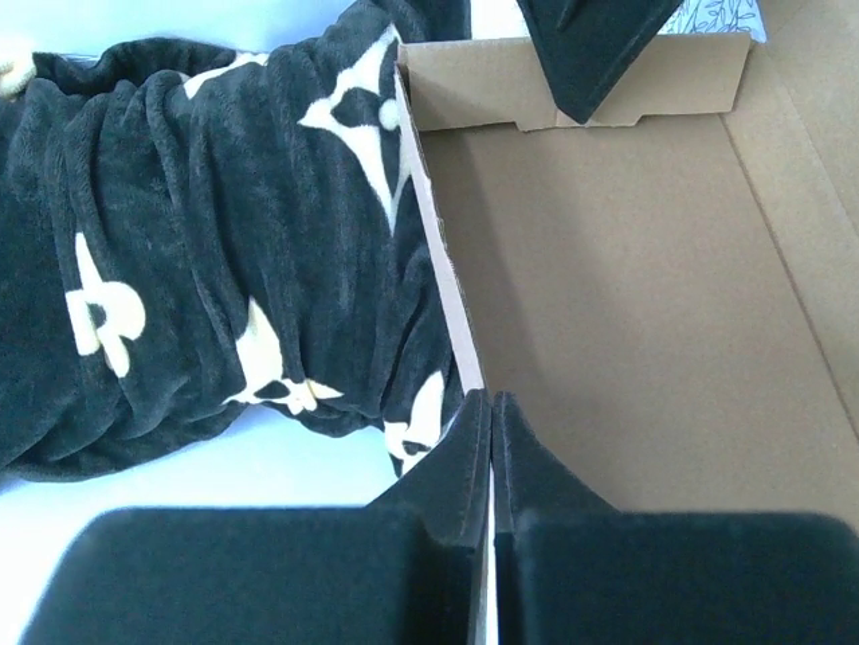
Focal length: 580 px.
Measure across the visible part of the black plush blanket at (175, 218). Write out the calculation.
Physical size: about 37.2 cm
Endpoints: (156, 39), (200, 440)
Size in the image = sqrt((200 - 156)^2 + (440 - 39)^2) = 403 px
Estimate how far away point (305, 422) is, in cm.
57.8
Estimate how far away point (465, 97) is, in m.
0.216
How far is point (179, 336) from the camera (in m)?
0.443
